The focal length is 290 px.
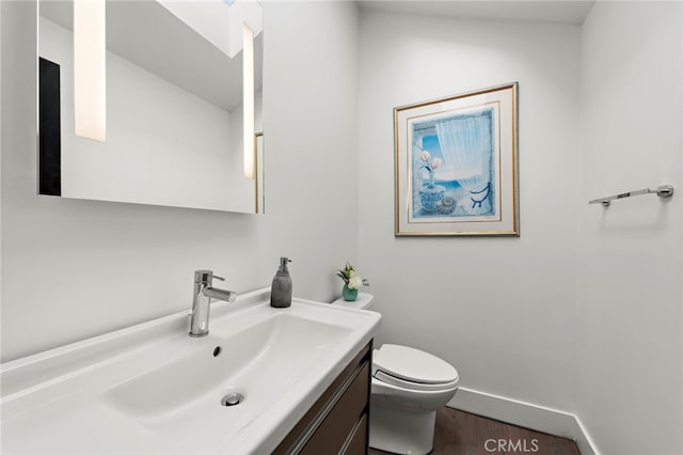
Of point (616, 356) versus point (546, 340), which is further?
point (546, 340)

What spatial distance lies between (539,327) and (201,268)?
1750 mm

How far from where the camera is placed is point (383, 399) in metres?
1.44

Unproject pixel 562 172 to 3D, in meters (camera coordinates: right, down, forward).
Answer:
(1.19, -0.30, 1.58)

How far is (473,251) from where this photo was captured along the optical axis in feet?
5.80

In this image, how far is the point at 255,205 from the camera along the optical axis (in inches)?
42.6

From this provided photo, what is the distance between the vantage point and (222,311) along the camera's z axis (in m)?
0.90

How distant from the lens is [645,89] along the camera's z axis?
1033mm

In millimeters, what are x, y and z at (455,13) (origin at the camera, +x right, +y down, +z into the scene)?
(680, -1280, 1760)

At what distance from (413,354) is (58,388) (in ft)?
4.86

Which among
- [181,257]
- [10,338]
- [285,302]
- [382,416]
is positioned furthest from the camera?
[382,416]

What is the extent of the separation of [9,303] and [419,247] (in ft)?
5.79

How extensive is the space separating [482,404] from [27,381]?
2.01m

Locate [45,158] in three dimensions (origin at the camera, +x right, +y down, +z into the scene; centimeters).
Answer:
(-57, -13, 57)

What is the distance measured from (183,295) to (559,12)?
215 centimetres

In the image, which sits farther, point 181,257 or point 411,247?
point 411,247

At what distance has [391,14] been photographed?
6.51 ft

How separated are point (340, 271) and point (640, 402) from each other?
1.34 m

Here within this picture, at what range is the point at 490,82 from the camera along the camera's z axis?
5.65 ft

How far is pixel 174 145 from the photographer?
2.73 ft

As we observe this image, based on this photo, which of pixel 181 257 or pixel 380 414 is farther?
pixel 380 414

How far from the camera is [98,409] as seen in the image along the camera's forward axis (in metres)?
0.48

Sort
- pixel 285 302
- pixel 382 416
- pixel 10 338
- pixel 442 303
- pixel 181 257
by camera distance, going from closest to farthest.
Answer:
pixel 10 338
pixel 181 257
pixel 285 302
pixel 382 416
pixel 442 303
